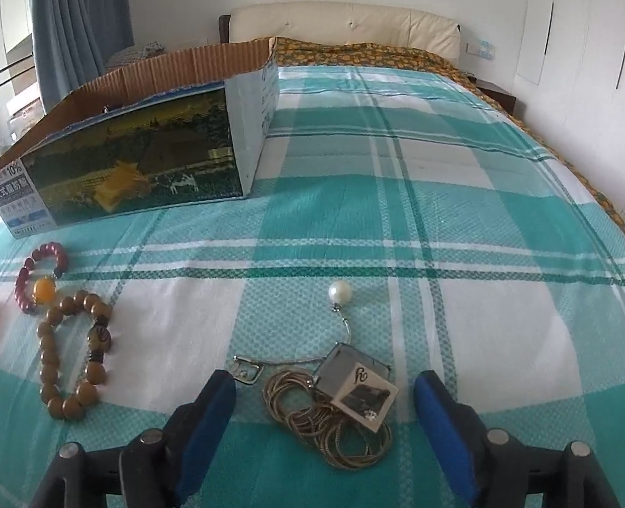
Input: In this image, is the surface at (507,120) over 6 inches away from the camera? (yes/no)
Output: Yes.
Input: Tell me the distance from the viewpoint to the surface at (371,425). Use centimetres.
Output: ~9.2 centimetres.
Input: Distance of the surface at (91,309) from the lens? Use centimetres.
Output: ~13.5 centimetres.
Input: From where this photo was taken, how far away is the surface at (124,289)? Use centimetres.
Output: ~15.6 centimetres.
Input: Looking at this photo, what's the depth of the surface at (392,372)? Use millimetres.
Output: ~118 millimetres.
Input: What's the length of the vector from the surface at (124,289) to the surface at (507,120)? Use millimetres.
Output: ~482 millimetres.
